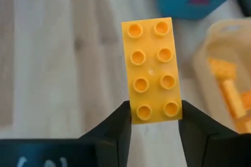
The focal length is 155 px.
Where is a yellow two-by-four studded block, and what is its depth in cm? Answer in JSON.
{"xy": [151, 66], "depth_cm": 9.3}
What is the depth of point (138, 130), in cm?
23.8
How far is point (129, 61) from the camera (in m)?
0.093
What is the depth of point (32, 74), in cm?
22.9
